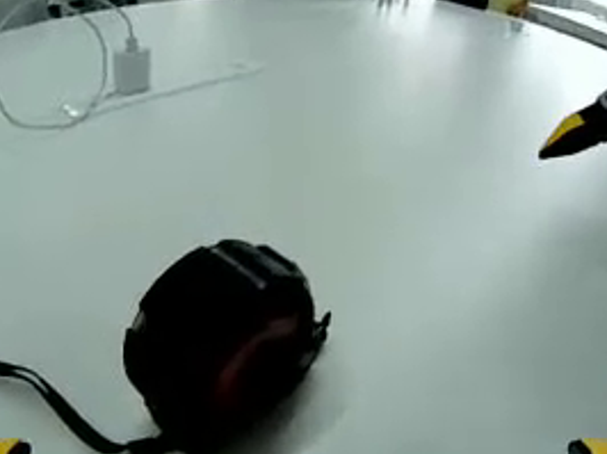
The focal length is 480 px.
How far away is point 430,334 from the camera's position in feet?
0.943

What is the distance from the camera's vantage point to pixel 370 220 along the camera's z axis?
38.4 centimetres

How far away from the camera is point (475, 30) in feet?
4.303

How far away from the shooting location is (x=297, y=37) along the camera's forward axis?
2.929ft

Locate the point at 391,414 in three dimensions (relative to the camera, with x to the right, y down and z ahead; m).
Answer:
(0.046, 0.099, 0.238)

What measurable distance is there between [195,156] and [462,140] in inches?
12.36

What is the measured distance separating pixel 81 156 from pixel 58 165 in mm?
27

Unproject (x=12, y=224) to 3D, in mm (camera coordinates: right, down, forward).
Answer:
(-230, -2, 332)

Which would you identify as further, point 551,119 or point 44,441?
point 551,119

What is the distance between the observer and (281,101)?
0.584 m

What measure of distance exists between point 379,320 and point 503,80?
0.710 metres

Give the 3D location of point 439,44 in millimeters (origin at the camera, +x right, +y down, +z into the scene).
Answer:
(311, -422, 1027)

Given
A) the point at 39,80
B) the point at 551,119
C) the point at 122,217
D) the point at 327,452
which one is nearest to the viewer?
the point at 327,452

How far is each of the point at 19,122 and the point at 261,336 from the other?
1.527 ft

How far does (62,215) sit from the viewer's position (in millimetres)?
348

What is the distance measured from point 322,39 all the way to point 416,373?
2.574 feet

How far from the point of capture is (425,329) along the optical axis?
29.0 centimetres

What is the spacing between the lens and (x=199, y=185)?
0.401m

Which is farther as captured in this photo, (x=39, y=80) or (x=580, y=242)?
(x=39, y=80)

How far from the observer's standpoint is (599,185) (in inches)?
19.79

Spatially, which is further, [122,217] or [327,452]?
[122,217]

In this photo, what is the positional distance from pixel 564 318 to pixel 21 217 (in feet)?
1.379

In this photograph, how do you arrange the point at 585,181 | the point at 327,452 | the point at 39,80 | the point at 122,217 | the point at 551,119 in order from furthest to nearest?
the point at 551,119
the point at 39,80
the point at 585,181
the point at 122,217
the point at 327,452
